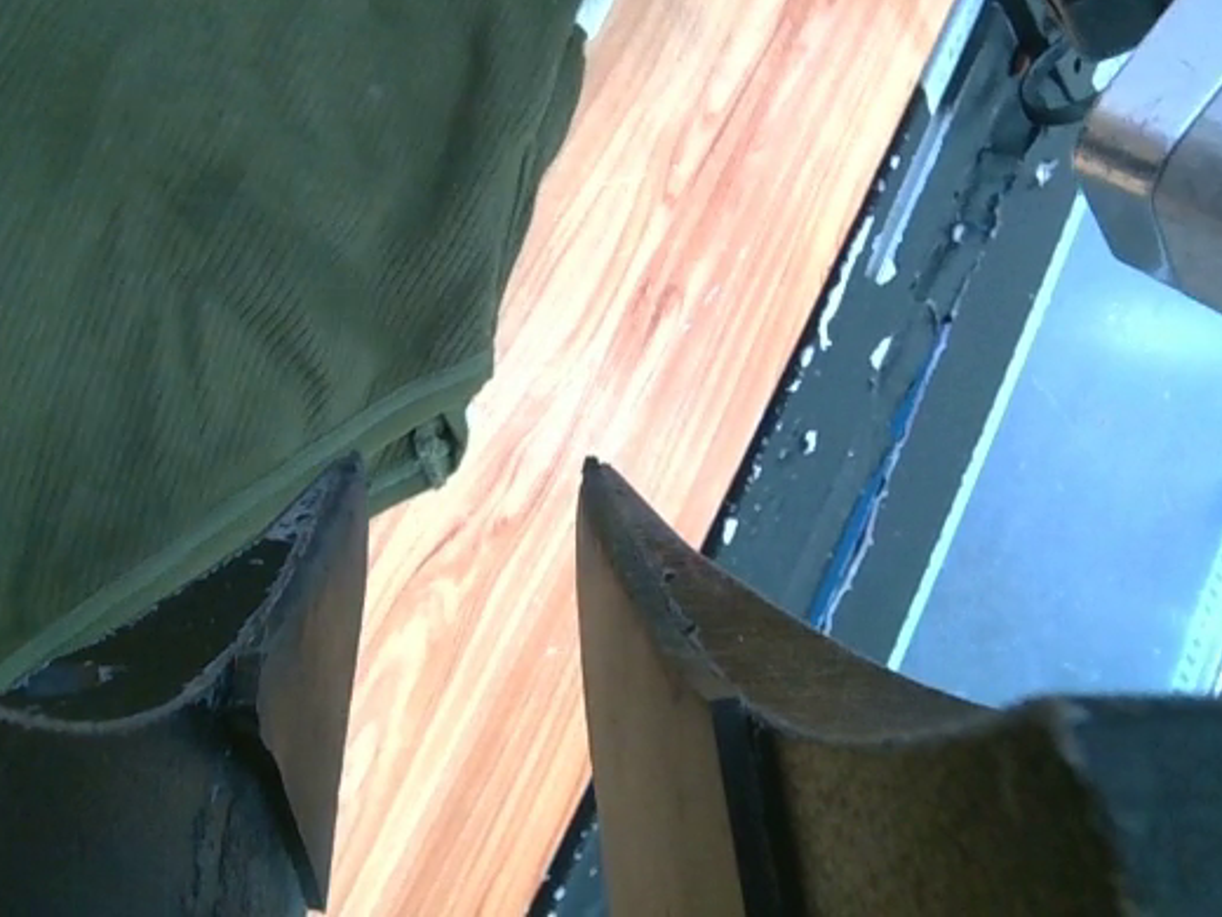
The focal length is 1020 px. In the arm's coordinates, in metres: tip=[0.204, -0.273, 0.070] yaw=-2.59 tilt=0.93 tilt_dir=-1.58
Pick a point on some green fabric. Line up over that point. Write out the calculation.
Green fabric: pixel (3, 198)
Going straight down, the gripper lands at: (315, 422)
Gap right in the image: about -0.051 m
Gap up in the image: about 0.041 m
Image right, in the arm's axes = (cos(yaw), sin(yaw)) = (cos(-2.59), sin(-2.59)) = (-0.852, -0.524)
Image up, in the arm's axes = (-sin(yaw), cos(yaw)) = (0.524, -0.852)
Move = gap right * image right + gap up * image up = -0.051 * (-0.852, -0.524) + 0.041 * (0.524, -0.852) = (0.065, -0.008) m
Target = tip + move = (0.204, -0.273) + (0.065, -0.008) = (0.269, -0.281) m
Length of the move = sqrt(0.065^2 + (-0.008)^2) = 0.065 m
Lined up before the move (within 0.02 m)? 0.065 >= 0.02, so no
